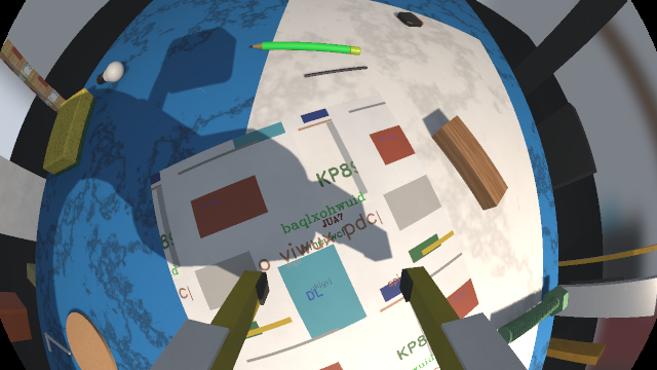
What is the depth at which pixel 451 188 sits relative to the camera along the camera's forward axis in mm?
167

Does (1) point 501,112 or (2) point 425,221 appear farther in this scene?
(1) point 501,112

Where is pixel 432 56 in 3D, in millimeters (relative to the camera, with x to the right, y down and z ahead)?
(129, -159, 220)

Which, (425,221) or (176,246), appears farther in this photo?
(425,221)

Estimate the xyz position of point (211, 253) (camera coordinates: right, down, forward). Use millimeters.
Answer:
(-78, 46, 129)

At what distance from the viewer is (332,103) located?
0.17 metres

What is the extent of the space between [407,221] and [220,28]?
11.22 inches

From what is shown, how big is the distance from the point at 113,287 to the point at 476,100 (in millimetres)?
413

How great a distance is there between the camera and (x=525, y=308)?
0.14m

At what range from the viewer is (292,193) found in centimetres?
14.9

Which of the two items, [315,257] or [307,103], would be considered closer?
[315,257]

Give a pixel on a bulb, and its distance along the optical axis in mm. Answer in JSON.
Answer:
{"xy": [111, 73], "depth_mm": 139}

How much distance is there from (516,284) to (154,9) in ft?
2.08

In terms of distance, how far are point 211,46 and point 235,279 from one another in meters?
0.23

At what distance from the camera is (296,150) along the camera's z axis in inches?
6.23

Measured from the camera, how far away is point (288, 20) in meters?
0.21

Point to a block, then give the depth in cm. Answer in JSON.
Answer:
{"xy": [471, 162], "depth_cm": 15.7}

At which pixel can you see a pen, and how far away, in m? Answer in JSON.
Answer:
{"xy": [308, 46], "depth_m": 0.185}

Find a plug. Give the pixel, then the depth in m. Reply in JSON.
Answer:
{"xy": [410, 20], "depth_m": 0.227}

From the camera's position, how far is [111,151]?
0.447ft

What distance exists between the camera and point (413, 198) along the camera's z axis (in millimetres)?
159

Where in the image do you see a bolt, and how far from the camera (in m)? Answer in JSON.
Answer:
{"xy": [536, 315], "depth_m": 0.120}
